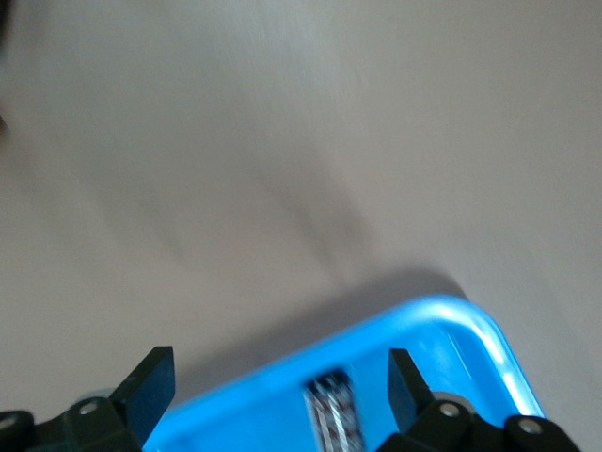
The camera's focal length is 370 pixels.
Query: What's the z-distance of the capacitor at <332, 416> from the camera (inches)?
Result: 8.1
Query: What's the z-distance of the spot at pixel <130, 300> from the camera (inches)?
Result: 9.9
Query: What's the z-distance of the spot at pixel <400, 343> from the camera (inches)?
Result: 8.9
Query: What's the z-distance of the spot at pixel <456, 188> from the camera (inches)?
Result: 8.5
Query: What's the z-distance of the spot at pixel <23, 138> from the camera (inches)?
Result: 9.8
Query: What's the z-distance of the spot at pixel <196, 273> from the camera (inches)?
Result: 9.5
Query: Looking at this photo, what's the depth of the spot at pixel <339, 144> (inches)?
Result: 8.8
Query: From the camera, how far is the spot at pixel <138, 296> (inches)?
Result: 9.8
